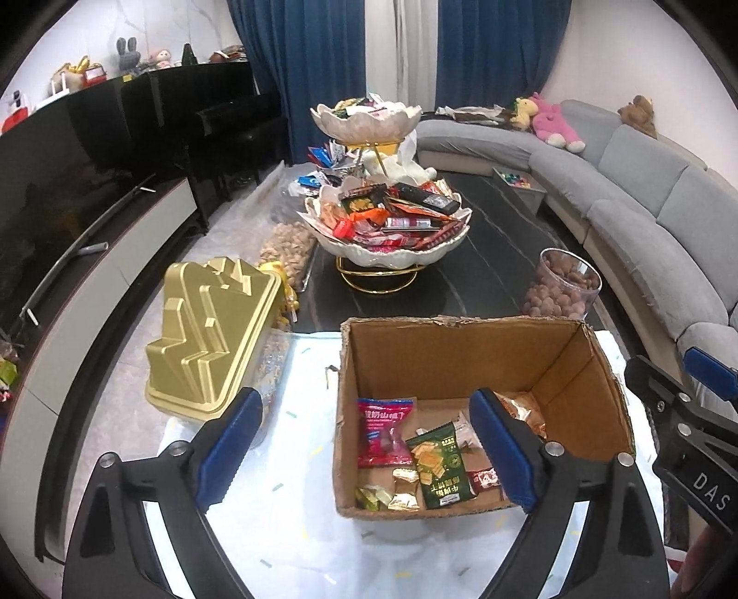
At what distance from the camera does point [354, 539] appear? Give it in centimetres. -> Approx. 22.2 cm
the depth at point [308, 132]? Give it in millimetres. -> Approx. 2035 mm
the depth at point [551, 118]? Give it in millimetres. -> Approx. 1435 mm
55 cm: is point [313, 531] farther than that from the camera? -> No
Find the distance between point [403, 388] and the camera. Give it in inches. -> Approx. 11.9 in
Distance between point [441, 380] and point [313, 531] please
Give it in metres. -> Approx. 0.216 m
